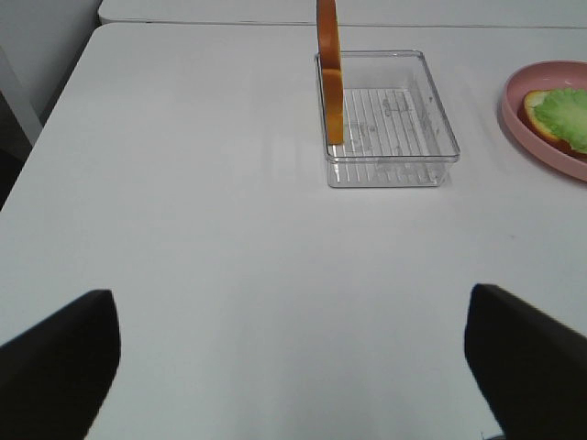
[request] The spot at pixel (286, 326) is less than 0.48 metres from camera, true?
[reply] Yes.
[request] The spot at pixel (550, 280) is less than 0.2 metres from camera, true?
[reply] No.
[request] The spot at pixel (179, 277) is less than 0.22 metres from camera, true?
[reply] No.
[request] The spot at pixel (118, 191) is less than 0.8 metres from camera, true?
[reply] Yes.
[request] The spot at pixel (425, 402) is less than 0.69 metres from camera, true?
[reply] Yes.
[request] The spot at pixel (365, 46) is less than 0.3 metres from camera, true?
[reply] No.
